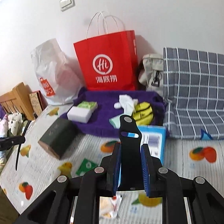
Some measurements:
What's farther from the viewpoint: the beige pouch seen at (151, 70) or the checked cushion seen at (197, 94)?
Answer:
the beige pouch
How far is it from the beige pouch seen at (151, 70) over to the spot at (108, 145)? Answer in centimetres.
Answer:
31.3 cm
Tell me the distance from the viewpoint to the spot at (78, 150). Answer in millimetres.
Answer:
357 mm
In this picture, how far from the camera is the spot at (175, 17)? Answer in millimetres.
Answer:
341 mm
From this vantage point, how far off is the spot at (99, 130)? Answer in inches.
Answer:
14.4 in
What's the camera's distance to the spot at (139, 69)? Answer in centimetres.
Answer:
50.2 cm
